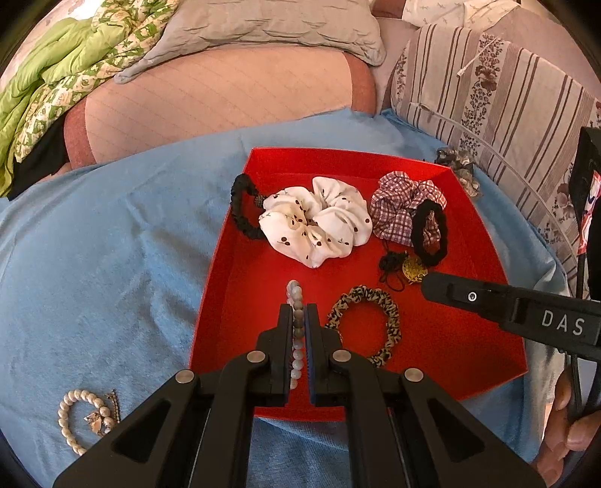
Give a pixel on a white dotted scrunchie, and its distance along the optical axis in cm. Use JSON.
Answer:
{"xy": [319, 225], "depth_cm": 17.4}

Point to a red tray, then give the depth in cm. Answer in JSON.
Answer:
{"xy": [470, 360], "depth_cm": 12.8}

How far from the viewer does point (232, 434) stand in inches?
1.72

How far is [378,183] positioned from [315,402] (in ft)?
0.716

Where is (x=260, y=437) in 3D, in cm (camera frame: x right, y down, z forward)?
(-2.4, 11.9, 10.9)

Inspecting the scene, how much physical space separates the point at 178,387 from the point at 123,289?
162 millimetres

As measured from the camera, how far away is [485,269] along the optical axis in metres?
0.161

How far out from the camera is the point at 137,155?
1.114 ft

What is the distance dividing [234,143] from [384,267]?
319 mm

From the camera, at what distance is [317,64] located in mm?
409

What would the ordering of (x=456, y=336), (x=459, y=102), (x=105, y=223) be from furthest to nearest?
(x=459, y=102), (x=105, y=223), (x=456, y=336)

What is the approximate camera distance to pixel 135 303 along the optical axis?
16.0 cm

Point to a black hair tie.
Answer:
(428, 233)

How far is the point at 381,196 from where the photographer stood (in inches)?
7.27

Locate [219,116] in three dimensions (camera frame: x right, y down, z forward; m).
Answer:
(-0.164, -0.279, 0.403)

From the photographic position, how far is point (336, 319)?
0.491 feet

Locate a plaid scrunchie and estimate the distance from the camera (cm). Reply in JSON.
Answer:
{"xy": [398, 210], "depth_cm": 19.4}

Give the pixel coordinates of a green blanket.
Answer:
(56, 75)

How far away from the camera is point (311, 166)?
24.1 centimetres

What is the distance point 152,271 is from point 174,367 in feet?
0.304

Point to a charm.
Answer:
(95,425)

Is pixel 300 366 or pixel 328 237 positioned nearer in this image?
pixel 300 366

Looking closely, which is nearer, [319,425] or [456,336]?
[319,425]
